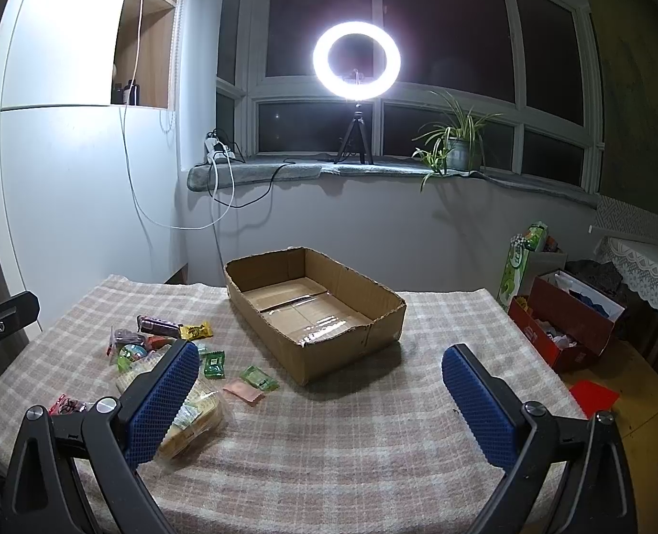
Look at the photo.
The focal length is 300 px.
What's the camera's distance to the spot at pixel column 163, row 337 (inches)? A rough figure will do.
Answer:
Approximately 13 in.
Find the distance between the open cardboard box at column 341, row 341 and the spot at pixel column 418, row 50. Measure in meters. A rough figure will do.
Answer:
Approximately 1.67 m.
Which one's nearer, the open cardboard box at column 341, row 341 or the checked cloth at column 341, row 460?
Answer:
The checked cloth.
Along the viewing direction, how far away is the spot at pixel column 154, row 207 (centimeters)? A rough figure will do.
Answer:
Approximately 72 cm.
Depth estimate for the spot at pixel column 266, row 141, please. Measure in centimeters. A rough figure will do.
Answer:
Approximately 152 cm.
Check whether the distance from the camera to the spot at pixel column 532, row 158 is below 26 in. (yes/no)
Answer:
No.
